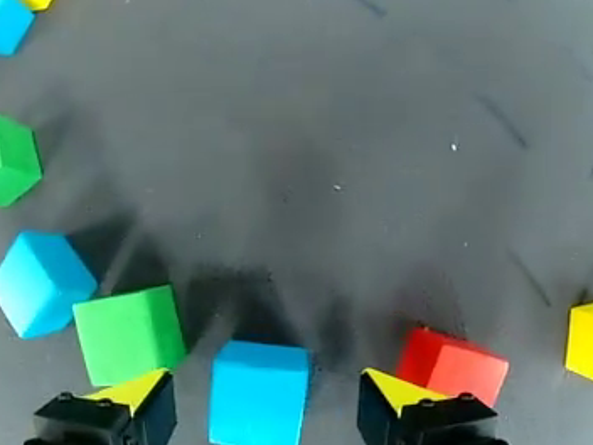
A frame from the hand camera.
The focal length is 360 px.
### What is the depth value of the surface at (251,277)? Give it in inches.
About 5.2 inches.

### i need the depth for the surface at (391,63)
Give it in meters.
About 0.141 meters.

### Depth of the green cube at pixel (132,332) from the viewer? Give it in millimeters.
About 101 millimeters.

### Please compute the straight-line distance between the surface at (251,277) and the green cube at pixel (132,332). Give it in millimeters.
About 49 millimeters.

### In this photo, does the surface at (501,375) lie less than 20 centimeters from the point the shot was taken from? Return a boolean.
True

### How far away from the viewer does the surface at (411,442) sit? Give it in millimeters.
About 64 millimeters.

